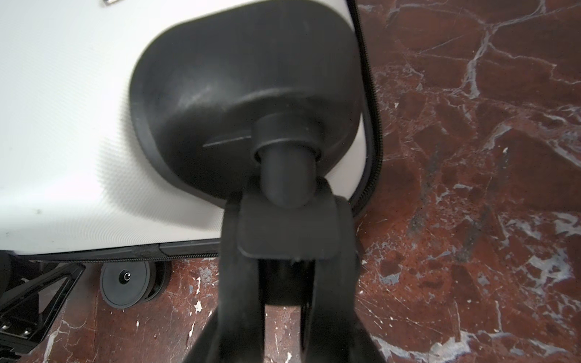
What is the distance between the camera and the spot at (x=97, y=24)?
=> approximately 0.101 m
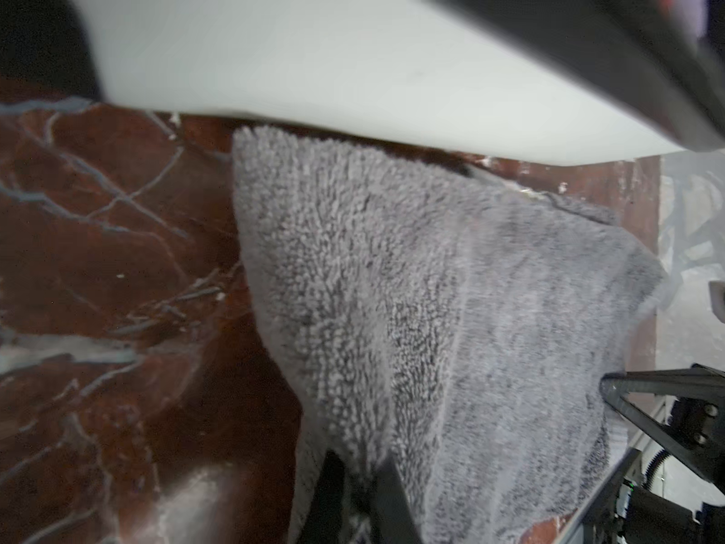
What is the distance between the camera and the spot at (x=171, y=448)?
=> approximately 0.101 m
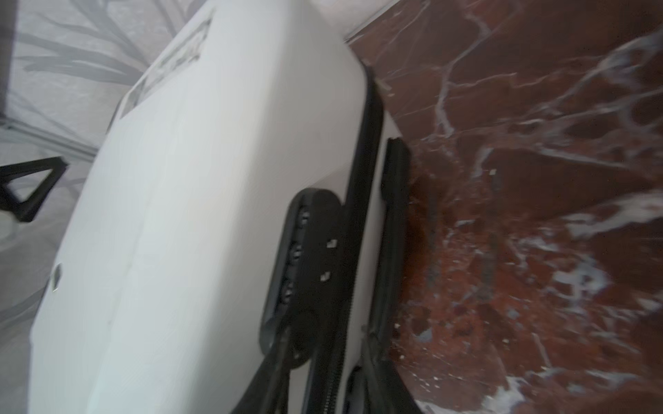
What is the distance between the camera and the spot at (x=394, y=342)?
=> approximately 0.226 m
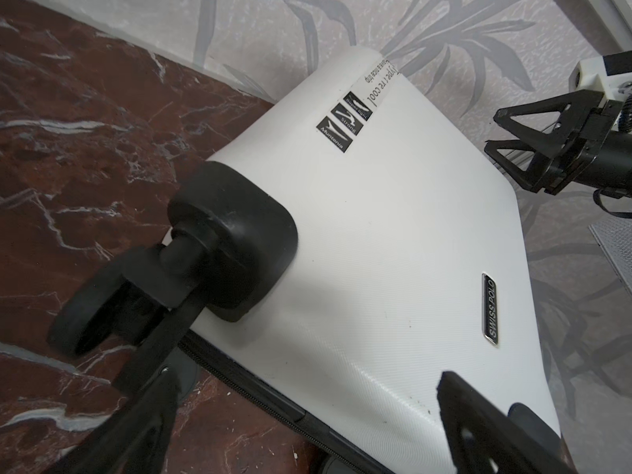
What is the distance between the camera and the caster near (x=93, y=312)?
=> approximately 0.108 m
